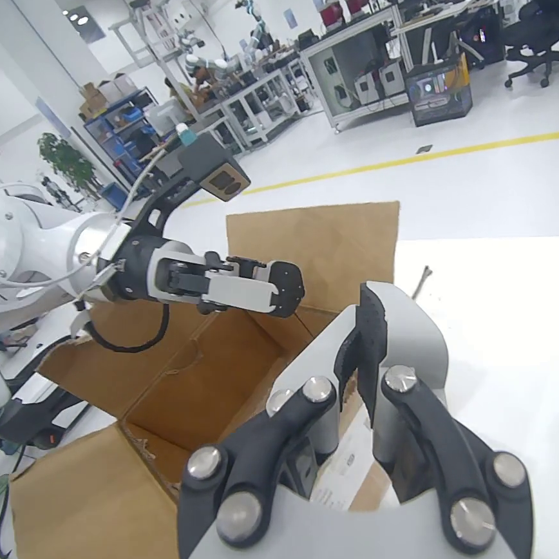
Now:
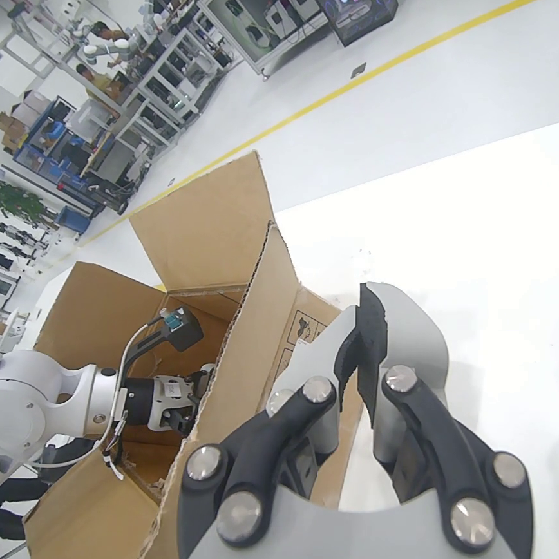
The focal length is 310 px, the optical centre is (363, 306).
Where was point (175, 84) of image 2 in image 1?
[255, 112]
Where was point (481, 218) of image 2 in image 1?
[548, 297]
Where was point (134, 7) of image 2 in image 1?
[236, 38]
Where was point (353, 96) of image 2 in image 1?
[412, 168]
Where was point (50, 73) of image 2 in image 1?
[147, 65]
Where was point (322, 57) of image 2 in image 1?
[394, 130]
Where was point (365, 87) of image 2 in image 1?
[428, 164]
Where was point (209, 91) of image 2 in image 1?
[282, 127]
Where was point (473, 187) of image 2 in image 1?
[543, 268]
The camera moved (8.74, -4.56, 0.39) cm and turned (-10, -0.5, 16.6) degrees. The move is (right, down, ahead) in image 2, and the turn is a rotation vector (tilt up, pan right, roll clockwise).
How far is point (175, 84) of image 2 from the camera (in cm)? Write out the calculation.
Same point in image 1: (255, 112)
Lens distortion: too large to triangulate
Depth ≈ 406.8 cm
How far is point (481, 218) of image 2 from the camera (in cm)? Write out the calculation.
Same point in image 1: (548, 297)
Lens distortion: too large to triangulate
Depth ≈ 42.1 cm
